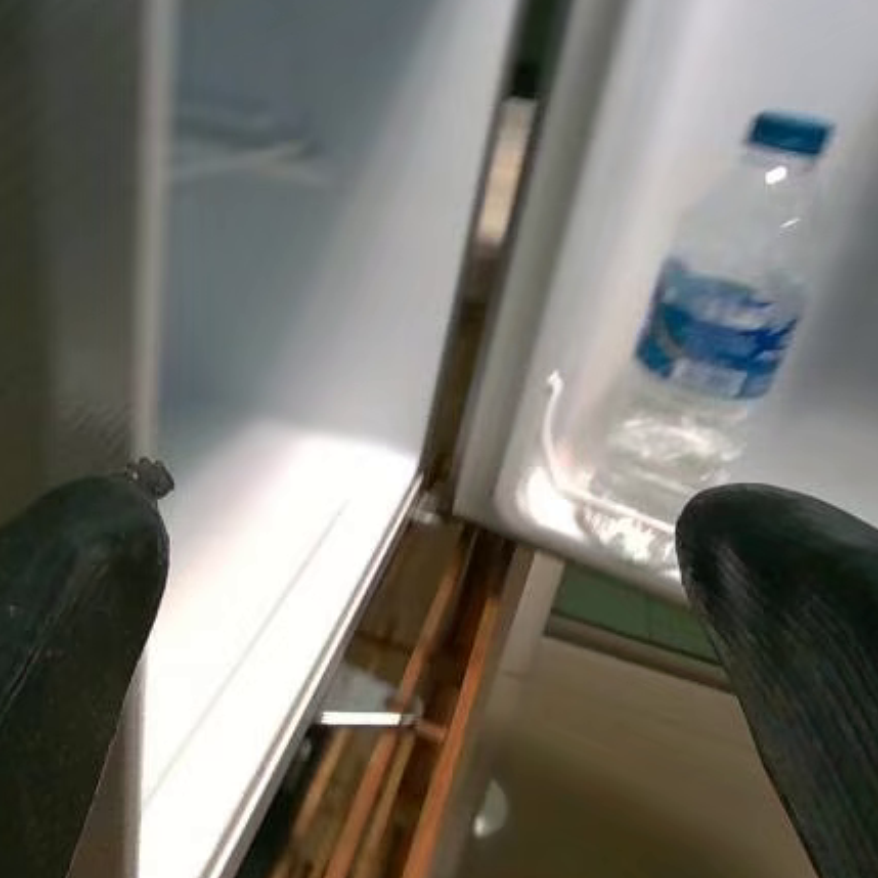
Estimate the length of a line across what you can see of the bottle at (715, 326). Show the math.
True size ~ 23.5 cm
Edge pixels: (614, 552), (809, 118)
Apparent size = sqrt((809 - 614)**2 + (552 - 118)**2) = 476 px
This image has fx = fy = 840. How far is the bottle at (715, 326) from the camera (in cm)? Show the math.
Depth = focal length * true size / apparent size = 840 * 23.5 / 476 = 41.5 cm
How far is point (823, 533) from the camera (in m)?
0.079
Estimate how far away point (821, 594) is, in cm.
7.4
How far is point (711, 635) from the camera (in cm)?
9.6
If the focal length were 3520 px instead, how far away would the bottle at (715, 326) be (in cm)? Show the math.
Depth = focal length * true size / apparent size = 3520 * 23.5 / 476 = 173.8 cm
